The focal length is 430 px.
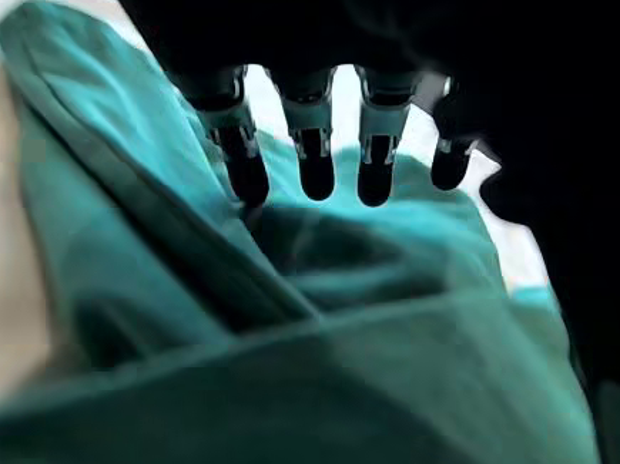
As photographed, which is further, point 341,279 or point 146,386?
point 341,279

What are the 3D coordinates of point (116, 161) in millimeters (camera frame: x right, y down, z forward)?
(-62, -23, 143)

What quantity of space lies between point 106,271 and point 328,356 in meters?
0.07

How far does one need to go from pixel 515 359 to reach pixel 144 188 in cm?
13.2

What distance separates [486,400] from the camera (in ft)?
0.42

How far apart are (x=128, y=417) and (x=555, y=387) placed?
127 millimetres

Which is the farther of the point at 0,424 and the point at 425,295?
the point at 425,295

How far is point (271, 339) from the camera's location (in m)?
0.12

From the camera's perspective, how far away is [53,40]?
169mm

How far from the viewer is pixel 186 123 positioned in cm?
16.7

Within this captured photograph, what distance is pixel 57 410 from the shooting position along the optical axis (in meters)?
0.10

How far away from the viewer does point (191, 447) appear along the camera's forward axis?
10.2 centimetres

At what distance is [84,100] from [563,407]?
19.0 centimetres

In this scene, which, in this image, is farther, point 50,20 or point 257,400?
point 50,20

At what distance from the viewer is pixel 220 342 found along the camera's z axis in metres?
0.12

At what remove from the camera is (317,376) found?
0.386 ft

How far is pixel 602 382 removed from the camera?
0.07 metres

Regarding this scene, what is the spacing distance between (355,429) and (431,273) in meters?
0.07

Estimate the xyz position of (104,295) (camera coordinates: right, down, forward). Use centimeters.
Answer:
(-5.6, 1.7, 12.1)

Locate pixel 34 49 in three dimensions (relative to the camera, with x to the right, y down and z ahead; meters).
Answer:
(-0.101, -0.067, 0.167)

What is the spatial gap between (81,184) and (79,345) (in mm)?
52
